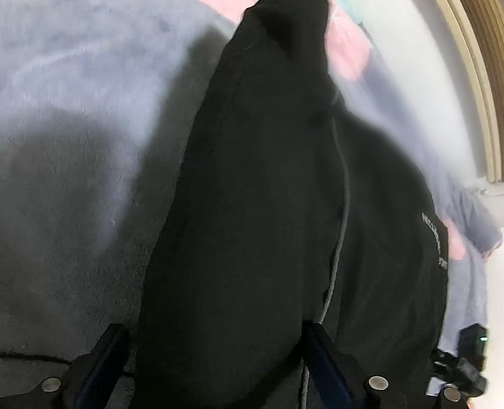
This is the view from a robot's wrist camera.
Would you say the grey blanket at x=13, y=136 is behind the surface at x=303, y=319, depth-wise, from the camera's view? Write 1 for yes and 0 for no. 0
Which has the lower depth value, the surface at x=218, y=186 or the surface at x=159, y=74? The surface at x=218, y=186 sits closer.
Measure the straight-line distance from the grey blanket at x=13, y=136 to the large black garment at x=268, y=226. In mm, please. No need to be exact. Roughly 111 millimeters in a straight line.
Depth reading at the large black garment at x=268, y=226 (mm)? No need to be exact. The depth is 105 millimeters.
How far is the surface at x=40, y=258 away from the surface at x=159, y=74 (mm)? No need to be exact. 111 millimeters or so.
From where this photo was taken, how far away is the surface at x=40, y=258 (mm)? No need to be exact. Estimated at 78 millimeters.
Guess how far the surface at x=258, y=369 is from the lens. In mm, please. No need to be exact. That's 88 millimeters.
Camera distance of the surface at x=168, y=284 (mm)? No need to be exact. That's 86 millimeters.
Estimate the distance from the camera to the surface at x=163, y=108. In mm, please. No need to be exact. Roughly 132 millimeters.
